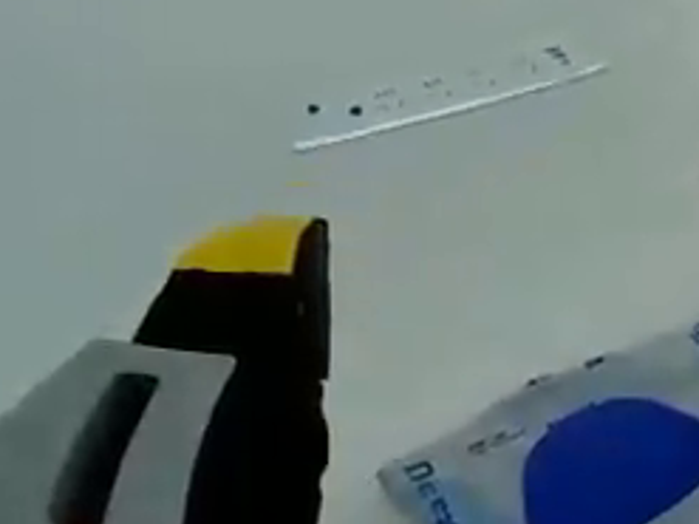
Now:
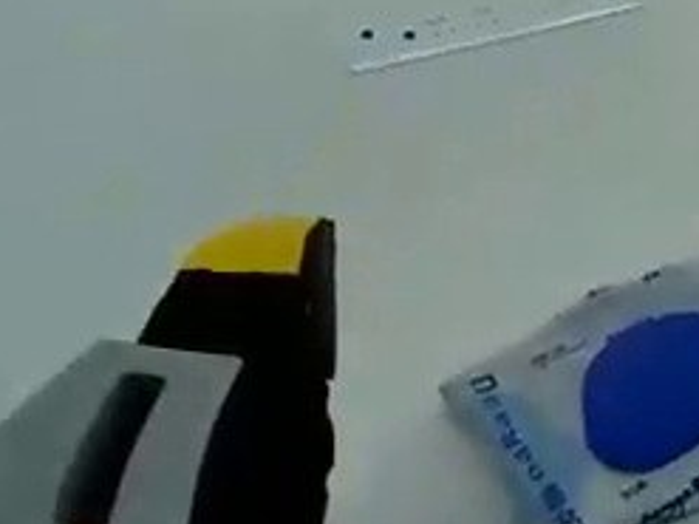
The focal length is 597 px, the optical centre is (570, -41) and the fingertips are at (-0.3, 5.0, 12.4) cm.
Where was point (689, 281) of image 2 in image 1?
[634, 367]
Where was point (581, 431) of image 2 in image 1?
[521, 515]
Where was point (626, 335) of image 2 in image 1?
[567, 422]
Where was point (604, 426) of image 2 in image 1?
[544, 510]
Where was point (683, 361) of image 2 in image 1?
[626, 446]
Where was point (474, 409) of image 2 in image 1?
[410, 495]
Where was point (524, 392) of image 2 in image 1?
[462, 478]
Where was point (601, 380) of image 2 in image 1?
[541, 467]
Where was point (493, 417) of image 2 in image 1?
[429, 503]
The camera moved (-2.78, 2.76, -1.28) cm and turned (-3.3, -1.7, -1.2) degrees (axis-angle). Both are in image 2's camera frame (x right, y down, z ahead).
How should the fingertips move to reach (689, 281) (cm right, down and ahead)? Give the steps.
Same point in image 1: (634, 367)
Lens distortion: too large to triangulate
Depth ≈ 29.6 cm
Right of the camera ≈ 6.7 cm
Down from the camera ≈ 18.1 cm
Offset = (right, down, depth) − fingertips = (6.7, 18.1, 29.6) − (-0.3, 5.0, 12.4) = (7.0, 13.1, 17.2) cm
Between the fingers? no
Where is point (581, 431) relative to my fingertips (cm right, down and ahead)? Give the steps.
Same point in image 1: (521, 515)
Lens distortion: too large to triangulate
Depth ≈ 21.0 cm
Right of the camera ≈ 0.5 cm
Down from the camera ≈ 21.6 cm
Offset = (right, down, depth) − fingertips = (0.5, 21.6, 21.0) − (-0.3, 5.0, 12.4) = (0.8, 16.6, 8.6) cm
Between the fingers? no
